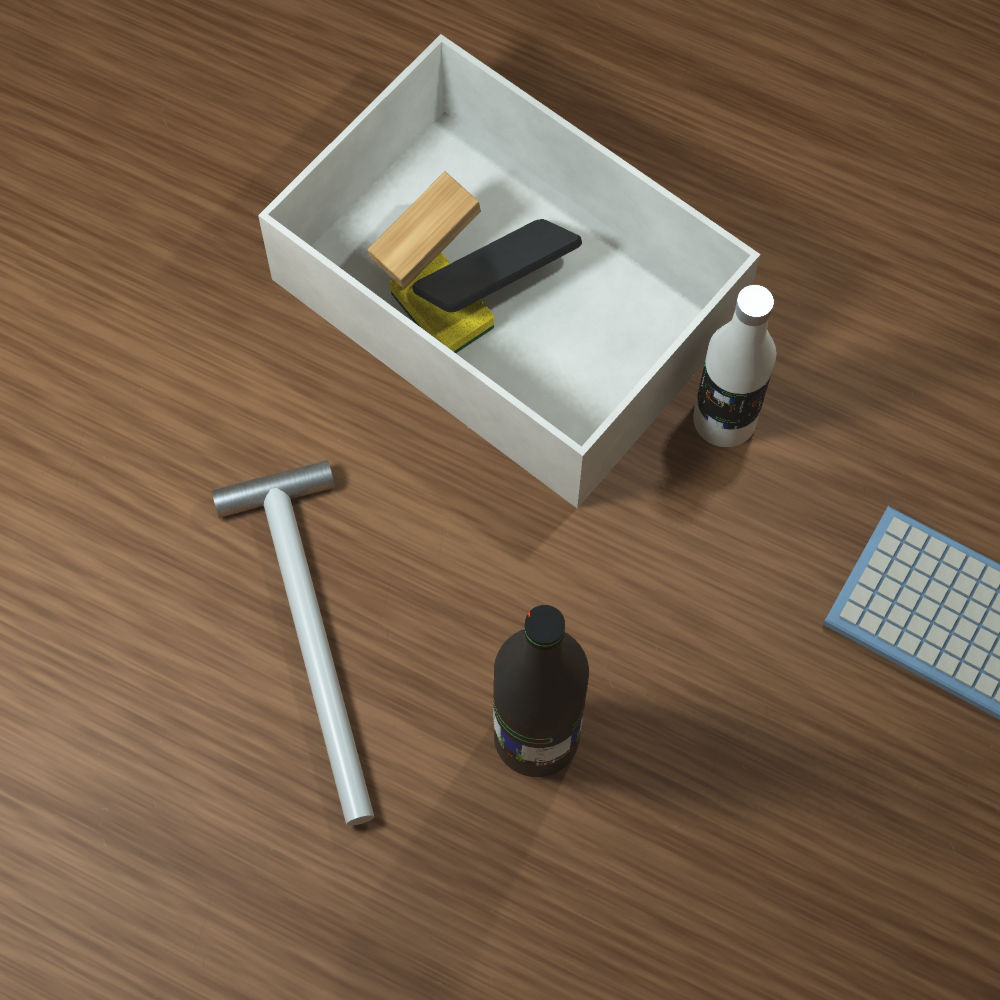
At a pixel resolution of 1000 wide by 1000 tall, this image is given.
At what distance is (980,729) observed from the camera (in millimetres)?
1705

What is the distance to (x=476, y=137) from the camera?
1937mm

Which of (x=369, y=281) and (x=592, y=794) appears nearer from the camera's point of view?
(x=592, y=794)

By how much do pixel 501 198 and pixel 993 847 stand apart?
77.5cm

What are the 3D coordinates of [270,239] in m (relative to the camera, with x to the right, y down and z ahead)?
(-0.214, -0.243, 1.794)

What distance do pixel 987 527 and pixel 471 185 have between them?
0.602 metres

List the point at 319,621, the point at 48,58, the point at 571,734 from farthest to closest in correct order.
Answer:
the point at 48,58, the point at 319,621, the point at 571,734

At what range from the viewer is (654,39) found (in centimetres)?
198.7

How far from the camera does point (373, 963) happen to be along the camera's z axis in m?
1.624

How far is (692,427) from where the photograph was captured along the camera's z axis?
181.7cm

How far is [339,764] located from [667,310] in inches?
21.51

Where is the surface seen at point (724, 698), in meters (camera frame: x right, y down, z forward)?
(0.200, 0.177, 1.715)

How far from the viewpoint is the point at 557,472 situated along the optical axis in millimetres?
1748

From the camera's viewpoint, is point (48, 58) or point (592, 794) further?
point (48, 58)

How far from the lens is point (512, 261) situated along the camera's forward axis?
182.5 cm

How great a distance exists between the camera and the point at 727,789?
1.683m

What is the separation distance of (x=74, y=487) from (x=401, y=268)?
36.7 cm
